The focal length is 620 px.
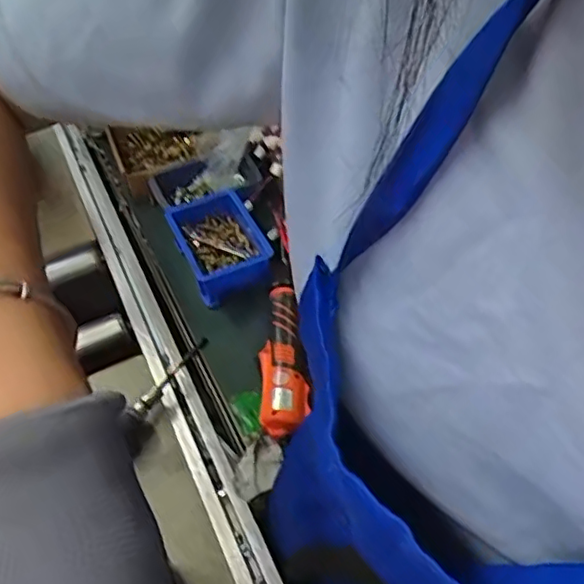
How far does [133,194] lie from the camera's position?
861mm

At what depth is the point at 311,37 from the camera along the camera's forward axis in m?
0.216

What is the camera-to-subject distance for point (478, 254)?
203mm

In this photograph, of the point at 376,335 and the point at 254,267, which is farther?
the point at 254,267

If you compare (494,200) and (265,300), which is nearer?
(494,200)

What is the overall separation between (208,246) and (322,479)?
460 mm

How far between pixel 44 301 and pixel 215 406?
50.6cm

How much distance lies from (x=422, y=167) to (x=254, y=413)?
1.654 ft

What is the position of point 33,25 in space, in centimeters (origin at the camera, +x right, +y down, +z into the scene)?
(-10.0, -10.3, 23.8)

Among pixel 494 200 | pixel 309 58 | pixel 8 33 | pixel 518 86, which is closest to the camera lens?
pixel 518 86

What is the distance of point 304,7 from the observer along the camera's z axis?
0.211 m

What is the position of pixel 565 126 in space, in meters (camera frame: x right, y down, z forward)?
(0.074, -0.045, 0.166)

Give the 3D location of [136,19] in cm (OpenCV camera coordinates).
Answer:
(-5.8, -10.1, 22.9)

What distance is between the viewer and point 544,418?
211mm

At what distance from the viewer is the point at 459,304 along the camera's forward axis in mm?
219

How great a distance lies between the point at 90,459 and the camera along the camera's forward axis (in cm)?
20.0

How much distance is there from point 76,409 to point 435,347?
13.0cm

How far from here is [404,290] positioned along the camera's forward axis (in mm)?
231

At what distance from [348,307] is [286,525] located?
32.8 centimetres

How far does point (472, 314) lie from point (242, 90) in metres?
0.125

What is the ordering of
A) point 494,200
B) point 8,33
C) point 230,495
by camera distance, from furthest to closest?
1. point 230,495
2. point 8,33
3. point 494,200

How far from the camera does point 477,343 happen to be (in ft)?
0.723

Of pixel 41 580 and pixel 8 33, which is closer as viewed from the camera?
pixel 41 580
